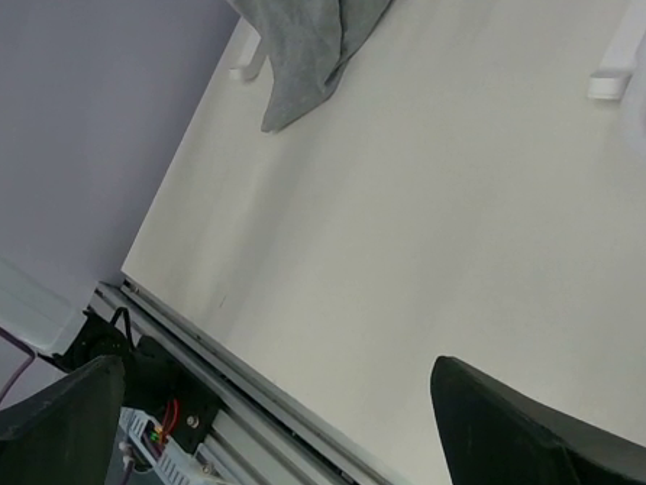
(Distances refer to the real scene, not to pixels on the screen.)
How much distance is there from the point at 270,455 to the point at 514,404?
1.506 ft

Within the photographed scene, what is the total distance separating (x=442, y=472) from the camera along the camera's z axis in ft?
1.335

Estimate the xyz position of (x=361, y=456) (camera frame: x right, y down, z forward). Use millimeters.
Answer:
(32, 178, 461)

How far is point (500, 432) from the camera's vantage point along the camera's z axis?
4.00 inches

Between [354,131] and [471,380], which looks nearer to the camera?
[471,380]

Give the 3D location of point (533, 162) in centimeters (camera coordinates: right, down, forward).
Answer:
(16.2, -6.1, 45.6)

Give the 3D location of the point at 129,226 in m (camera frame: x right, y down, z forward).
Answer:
(-0.314, -0.026, 0.904)

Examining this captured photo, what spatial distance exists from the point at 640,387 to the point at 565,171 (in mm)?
165

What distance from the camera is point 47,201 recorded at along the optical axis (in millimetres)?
811

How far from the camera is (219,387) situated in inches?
23.75

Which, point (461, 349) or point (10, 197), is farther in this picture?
point (10, 197)

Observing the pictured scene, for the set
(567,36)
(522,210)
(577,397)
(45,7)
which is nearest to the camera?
(577,397)

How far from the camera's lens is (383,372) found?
0.473 m

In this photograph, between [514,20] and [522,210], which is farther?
[514,20]

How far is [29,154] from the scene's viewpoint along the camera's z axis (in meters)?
0.782

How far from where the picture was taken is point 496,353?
0.415m

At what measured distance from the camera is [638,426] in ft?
1.115

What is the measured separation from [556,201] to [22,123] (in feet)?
2.259

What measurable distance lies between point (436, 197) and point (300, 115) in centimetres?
24.6

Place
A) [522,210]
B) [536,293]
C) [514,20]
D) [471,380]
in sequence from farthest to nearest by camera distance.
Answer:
[514,20], [522,210], [536,293], [471,380]

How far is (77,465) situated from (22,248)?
0.800 meters

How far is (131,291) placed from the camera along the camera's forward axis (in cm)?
84.9

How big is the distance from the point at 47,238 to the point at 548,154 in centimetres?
69.5
